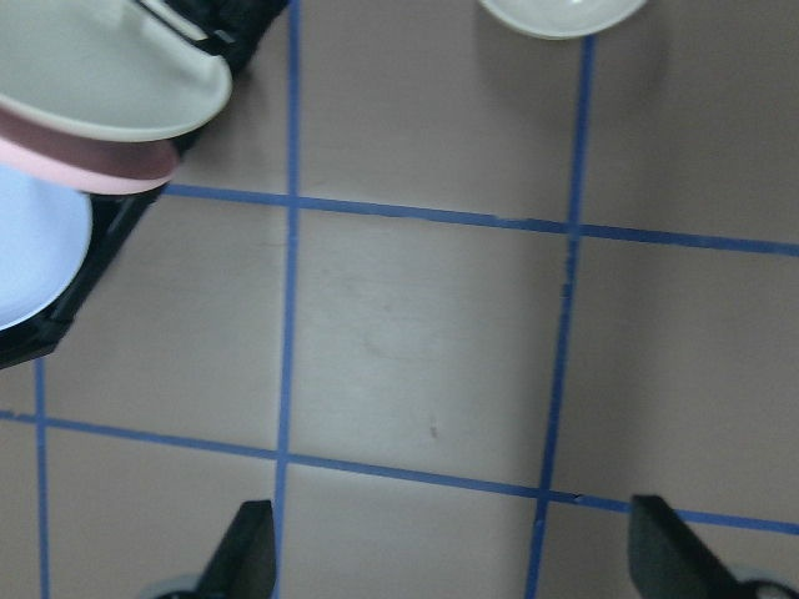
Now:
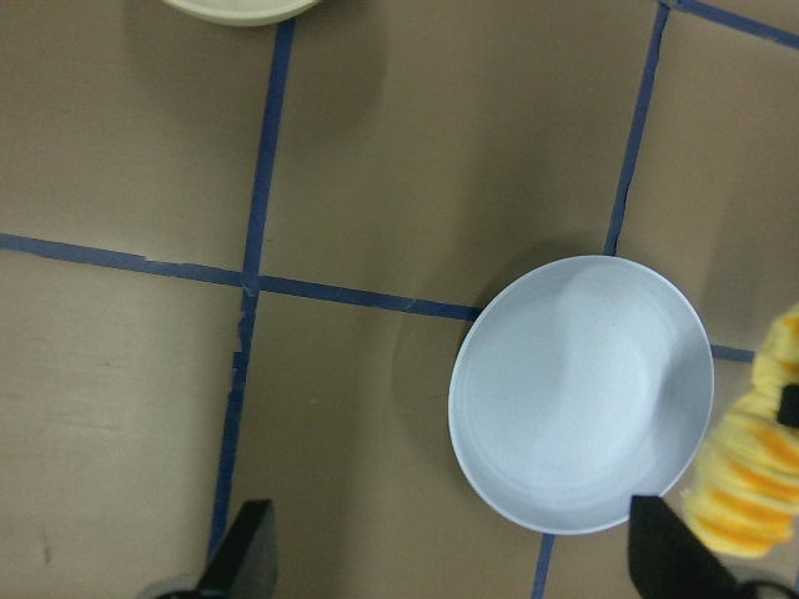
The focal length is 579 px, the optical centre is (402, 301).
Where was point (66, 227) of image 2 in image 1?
[443, 200]
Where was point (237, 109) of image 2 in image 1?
[560, 99]
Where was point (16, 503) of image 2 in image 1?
[414, 396]
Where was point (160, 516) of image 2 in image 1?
[510, 408]
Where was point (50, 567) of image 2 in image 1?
[436, 442]
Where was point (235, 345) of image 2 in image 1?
[563, 278]
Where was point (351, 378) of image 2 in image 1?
[654, 302]
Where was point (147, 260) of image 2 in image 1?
[497, 217]
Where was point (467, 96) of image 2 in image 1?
[749, 59]
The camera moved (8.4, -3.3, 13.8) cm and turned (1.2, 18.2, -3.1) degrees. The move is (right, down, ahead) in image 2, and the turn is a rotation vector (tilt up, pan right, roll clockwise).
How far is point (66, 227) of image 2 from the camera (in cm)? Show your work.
Match in image 1: (443, 200)
Lens distortion: small
Without the rotation = (443, 200) rotated by (-1.2, -18.2, 3.1) degrees = (262, 207)
Shift in x = 262 - 66 = 196 px
Pixels from centre = 262 - 402 = -140 px
Depth = (focal length * move right - pixels from centre * move ahead) / shift = (579 * 8.4 - (-140) * 13.8) / 196 = (4863.6 - (-1932)) / 196 = 6795.6 / 196 = 34.7 cm
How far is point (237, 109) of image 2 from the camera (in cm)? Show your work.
Match in image 1: (560, 99)
Lens distortion: small
Without the rotation = (560, 99) rotated by (-1.2, -18.2, 3.1) degrees = (382, 123)
Shift in x = 382 - 237 = 145 px
Pixels from centre = 382 - 402 = -20 px
Depth = (focal length * move right - pixels from centre * move ahead) / shift = (579 * 8.4 - (-20) * 13.8) / 145 = (4863.6 - (-276)) / 145 = 5139.6 / 145 = 35.4 cm
